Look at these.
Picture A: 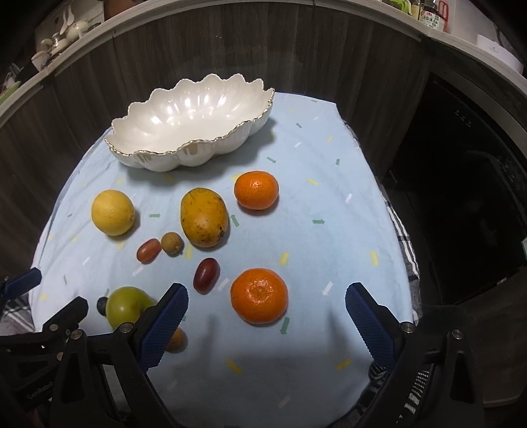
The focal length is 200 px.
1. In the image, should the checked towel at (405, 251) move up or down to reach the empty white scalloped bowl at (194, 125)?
Up.
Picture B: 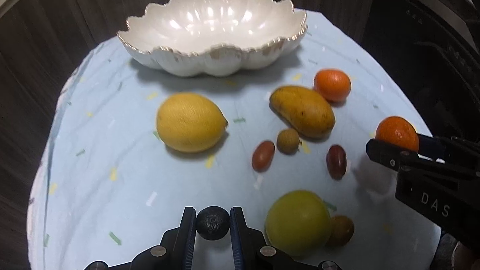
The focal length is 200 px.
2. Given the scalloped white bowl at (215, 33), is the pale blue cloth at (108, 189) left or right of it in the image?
Left.
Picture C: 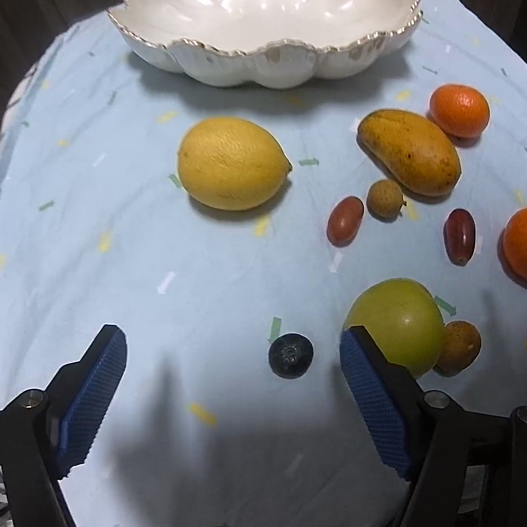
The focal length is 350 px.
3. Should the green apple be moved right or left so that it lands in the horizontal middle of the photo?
Left.
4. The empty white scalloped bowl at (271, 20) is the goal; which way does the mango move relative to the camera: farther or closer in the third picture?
Farther.
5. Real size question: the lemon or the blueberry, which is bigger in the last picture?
The lemon.
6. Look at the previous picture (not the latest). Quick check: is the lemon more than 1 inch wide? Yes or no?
Yes.
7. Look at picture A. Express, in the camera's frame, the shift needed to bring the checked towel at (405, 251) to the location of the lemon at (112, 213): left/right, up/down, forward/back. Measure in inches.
13.2 inches to the left, 1.7 inches up, 1.0 inches back.
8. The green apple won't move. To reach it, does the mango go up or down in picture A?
Down.
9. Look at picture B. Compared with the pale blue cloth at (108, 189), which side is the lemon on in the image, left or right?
Right.
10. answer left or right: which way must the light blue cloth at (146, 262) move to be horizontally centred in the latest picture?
Right.
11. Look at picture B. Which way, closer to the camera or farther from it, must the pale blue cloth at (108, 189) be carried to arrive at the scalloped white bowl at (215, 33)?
Farther.
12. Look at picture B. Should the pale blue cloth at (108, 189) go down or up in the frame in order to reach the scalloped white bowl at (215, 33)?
Up.
